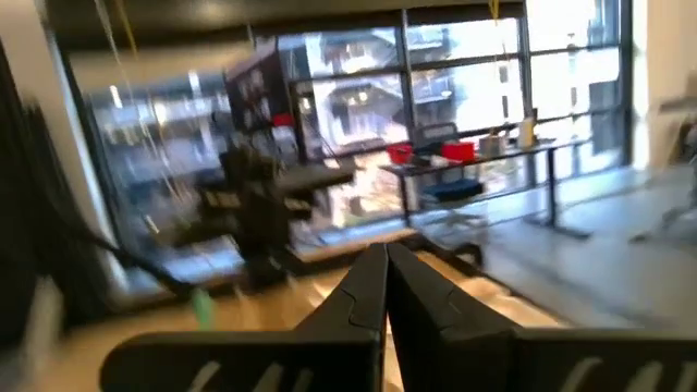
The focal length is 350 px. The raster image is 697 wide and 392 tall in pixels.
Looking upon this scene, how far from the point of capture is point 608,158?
4.35 m

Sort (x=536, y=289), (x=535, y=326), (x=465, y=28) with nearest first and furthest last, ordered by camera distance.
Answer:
(x=535, y=326) < (x=536, y=289) < (x=465, y=28)

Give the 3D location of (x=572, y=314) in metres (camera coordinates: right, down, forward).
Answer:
(1.193, 0.649, 1.929)

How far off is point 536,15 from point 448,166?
2586 millimetres

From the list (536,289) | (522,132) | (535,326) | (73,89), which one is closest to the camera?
(535,326)

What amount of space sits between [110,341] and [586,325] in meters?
2.06

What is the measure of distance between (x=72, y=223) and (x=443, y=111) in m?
3.70

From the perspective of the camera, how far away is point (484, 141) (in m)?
2.67

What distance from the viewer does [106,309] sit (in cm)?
70.9

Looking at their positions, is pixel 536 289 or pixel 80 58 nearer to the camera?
pixel 536 289

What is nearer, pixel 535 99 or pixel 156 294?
pixel 156 294

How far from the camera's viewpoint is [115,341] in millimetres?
618

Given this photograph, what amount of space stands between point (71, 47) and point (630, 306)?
15.202ft

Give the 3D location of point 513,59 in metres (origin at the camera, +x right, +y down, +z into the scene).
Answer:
(1.767, -1.533, 3.929)

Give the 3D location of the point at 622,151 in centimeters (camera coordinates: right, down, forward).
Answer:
(333.0, -55.5, 436.8)

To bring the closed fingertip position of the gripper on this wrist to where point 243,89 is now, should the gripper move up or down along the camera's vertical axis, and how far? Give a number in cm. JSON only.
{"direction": "up", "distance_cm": 47.0}

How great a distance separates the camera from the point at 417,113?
3828mm

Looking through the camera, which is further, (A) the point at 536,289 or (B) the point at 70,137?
(B) the point at 70,137

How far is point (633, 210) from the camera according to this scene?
3308mm

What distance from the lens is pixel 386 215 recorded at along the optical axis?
12.464 feet

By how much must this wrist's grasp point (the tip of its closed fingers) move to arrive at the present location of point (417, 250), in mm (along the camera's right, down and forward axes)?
(135, 110, 720)

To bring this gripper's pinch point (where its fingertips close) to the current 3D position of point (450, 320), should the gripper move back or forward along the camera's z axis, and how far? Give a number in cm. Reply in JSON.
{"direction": "back", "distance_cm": 4.8}

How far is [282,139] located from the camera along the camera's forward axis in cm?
147.8

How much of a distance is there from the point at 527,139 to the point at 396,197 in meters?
1.40

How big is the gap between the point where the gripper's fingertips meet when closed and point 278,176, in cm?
54.5

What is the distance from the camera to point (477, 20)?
3.79 meters

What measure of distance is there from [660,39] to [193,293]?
17.065 ft
